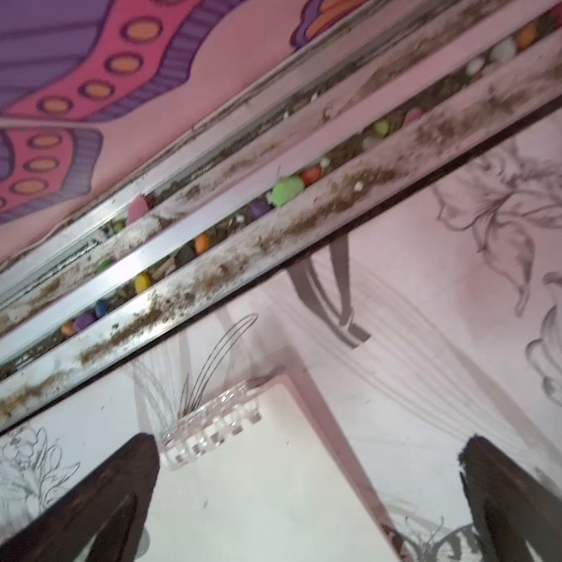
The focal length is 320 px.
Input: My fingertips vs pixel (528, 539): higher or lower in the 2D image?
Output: higher
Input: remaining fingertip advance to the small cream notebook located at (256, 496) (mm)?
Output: 16 mm
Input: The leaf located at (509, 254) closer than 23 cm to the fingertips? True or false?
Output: true
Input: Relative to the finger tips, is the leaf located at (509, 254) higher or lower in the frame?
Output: higher
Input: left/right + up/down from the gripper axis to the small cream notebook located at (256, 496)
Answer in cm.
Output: 2.3 cm to the left, 4.9 cm down
